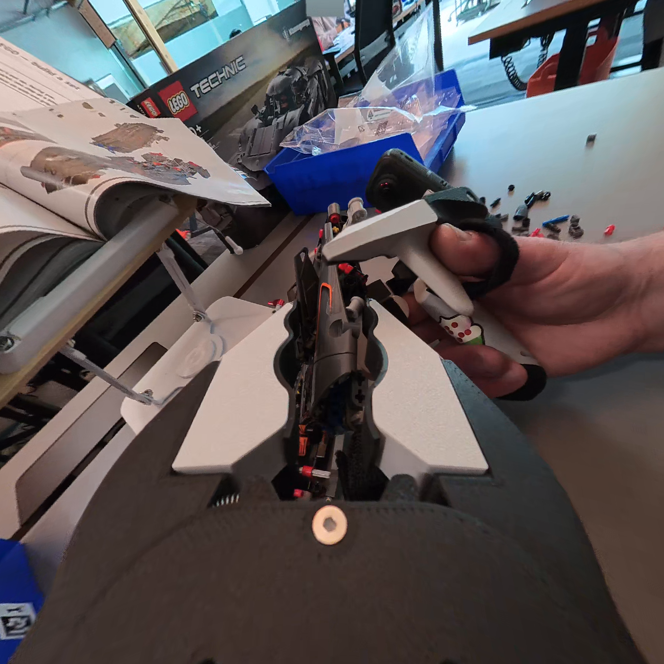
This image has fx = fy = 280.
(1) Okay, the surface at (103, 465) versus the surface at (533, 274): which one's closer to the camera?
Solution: surface at (533, 274)
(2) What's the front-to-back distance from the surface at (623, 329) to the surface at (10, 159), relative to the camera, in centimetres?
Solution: 6.5
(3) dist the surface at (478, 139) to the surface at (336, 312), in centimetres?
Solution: 54.4
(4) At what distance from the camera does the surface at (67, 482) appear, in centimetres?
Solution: 35.6
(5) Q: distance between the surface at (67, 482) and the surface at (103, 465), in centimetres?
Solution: 6.6
